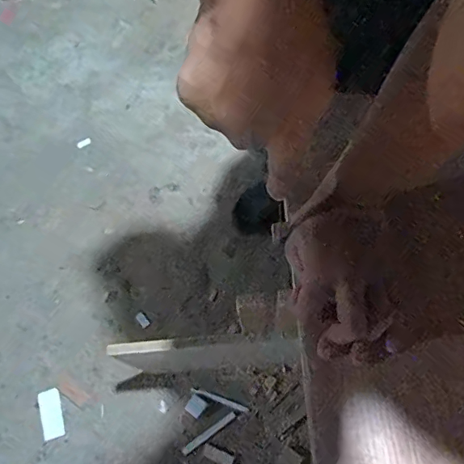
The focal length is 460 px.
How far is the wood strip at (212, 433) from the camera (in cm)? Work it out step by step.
Edges: (182, 453), (235, 414)
Real span ≈ 15.5 cm
Span in pixels = √((235 - 182)² + (453 - 414)²) = 66 px
Depth = focal length × real span / span in pixels = 460 × 15.5 / 66 = 108.0 cm
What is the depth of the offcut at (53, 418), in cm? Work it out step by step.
Edges: (47, 390), (55, 438)
Real span ≈ 12.0 cm
Span in pixels = √((55 - 47)² + (438 - 390)²) = 49 px
Depth = focal length × real span / span in pixels = 460 × 12.0 / 49 = 112.7 cm
